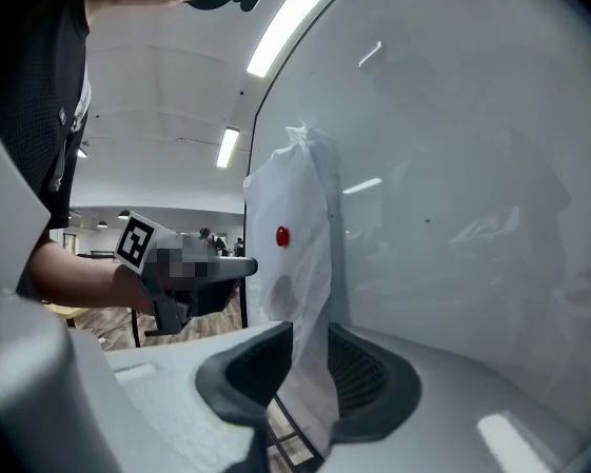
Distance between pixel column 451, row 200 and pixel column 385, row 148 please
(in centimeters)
That's roughly 5.6 cm.
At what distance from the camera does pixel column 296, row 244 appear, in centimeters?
The depth is 18.9 cm.
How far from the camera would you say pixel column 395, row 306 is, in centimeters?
I'd say 7.7 cm.
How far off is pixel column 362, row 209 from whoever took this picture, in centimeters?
That's 10.5 cm.
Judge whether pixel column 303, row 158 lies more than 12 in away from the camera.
No.
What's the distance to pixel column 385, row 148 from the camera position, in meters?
0.089 m.
